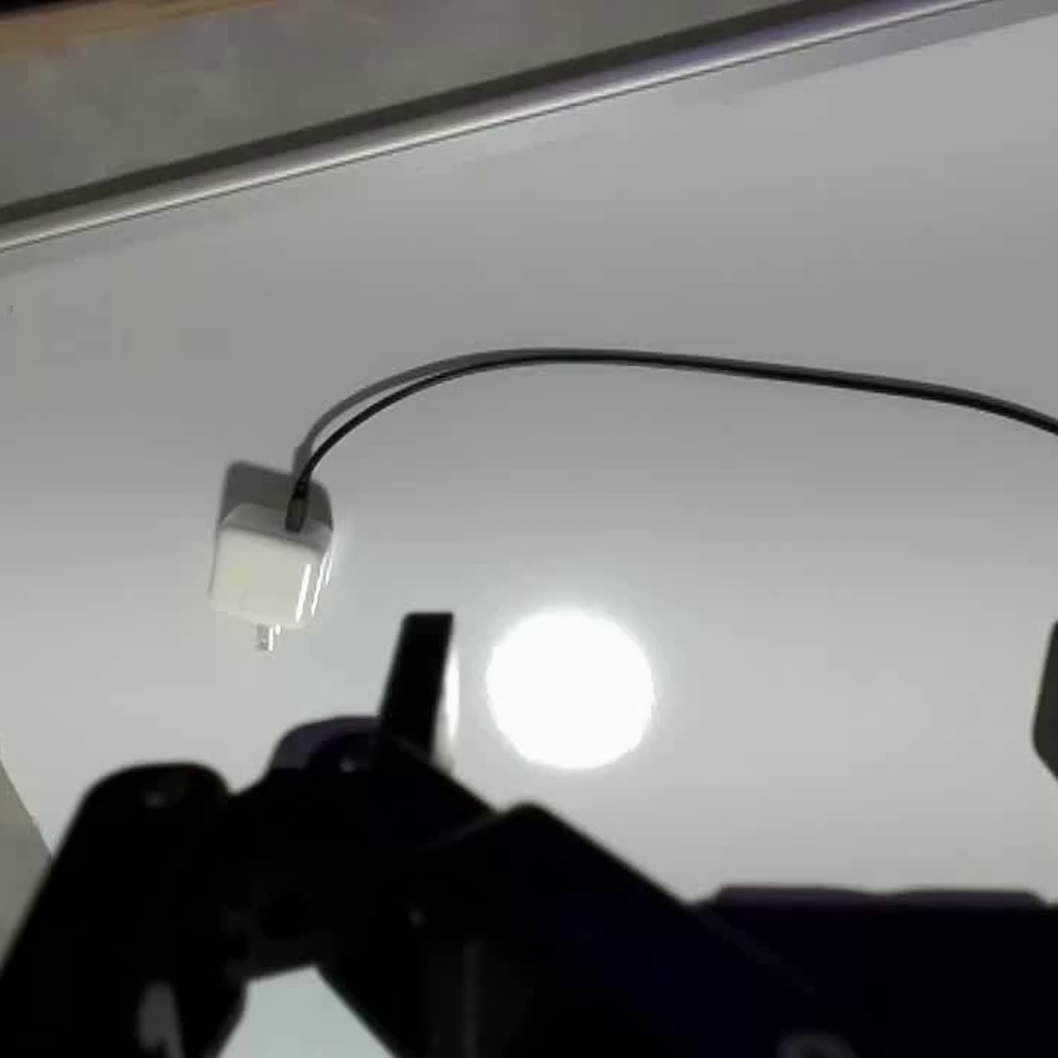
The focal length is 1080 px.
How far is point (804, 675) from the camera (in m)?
0.512
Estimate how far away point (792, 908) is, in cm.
9.6
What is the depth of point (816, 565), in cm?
48.8
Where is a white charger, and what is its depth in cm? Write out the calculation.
Location: (272, 560)
Edges: (213, 568), (320, 587)
Apparent size = sqrt((320 - 213)^2 + (587 - 568)^2) = 109 px
Physical size: about 4.6 cm
Depth = focal length * physical size / apparent size = 1080 * 4.6 / 109 = 45.6 cm
